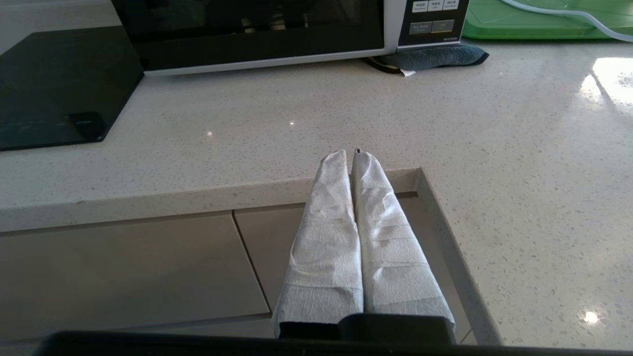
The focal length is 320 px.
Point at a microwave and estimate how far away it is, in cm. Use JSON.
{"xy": [194, 36], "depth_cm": 44.6}
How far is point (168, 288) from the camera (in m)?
0.484
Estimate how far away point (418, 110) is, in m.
0.413
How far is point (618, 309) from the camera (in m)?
0.230
